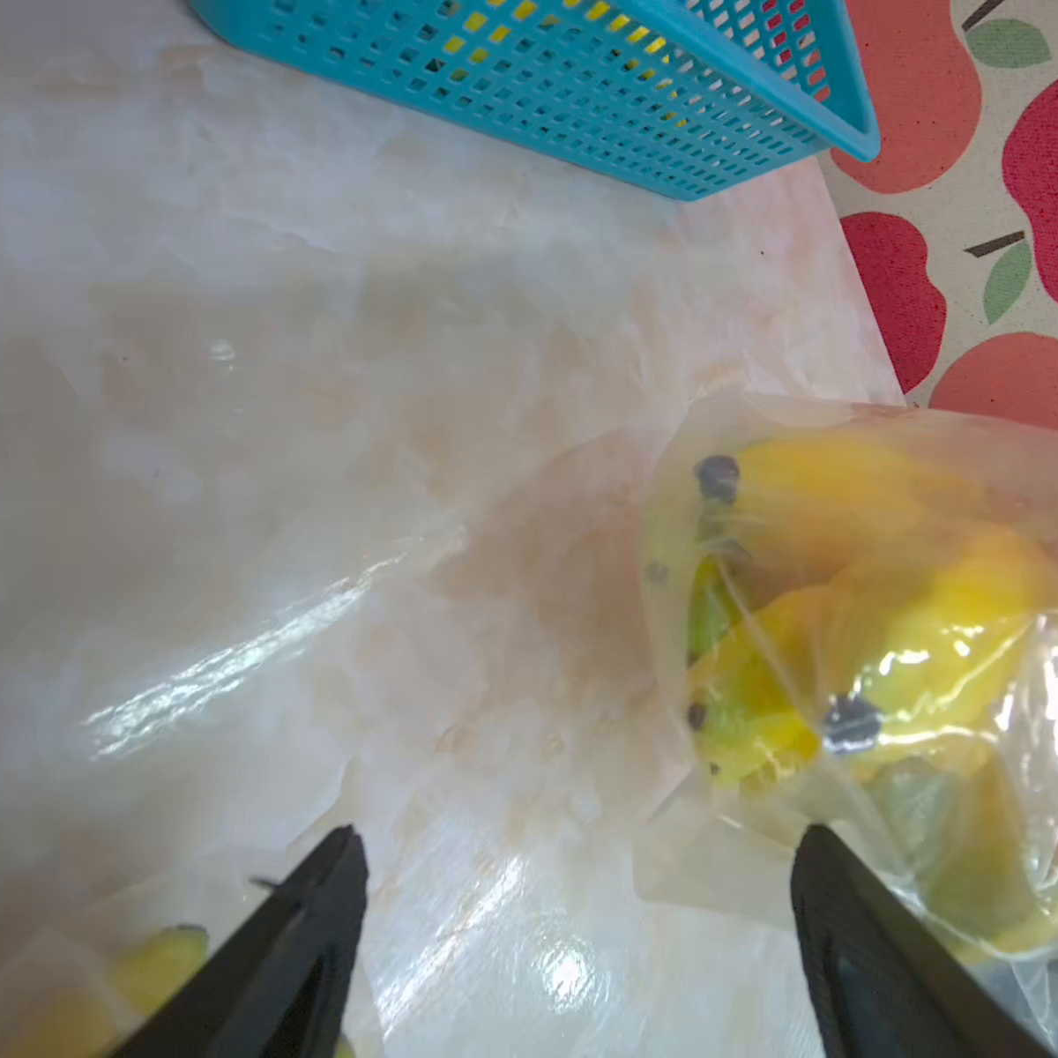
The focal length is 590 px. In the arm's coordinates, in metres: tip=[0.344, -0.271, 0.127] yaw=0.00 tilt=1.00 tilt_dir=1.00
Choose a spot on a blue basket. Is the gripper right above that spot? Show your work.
Blue basket: pixel (681, 97)
Spot straight below the gripper: (338, 795)
Gap right in the image ≈ 0.091 m
Gap up in the image ≈ 0.267 m
Image right, in the arm's axes = (cos(yaw), sin(yaw)) = (cos(0.00), sin(0.00)) = (1.000, 0.000)
Image up, in the arm's axes = (-sin(yaw), cos(yaw)) = (0.000, 1.000)
Move = gap right × image right + gap up × image up = 0.091 × (1.000, 0.000) + 0.267 × (0.000, 1.000) = (0.091, 0.267) m
New position = tip + move = (0.344, -0.271) + (0.091, 0.267) = (0.435, -0.004) m
Distance to move = √(0.091² + 0.267²) = 0.282 m
Lined up (within 0.02 m)? 0.282 ≥ 0.02, so no
